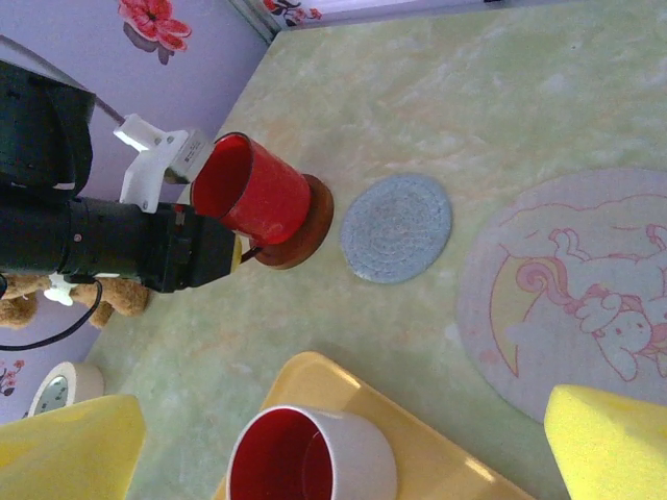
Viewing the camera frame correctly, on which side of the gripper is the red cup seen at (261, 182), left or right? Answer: Left
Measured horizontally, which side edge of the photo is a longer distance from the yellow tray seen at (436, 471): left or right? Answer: Left
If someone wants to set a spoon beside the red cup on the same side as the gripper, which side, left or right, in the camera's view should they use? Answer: Right
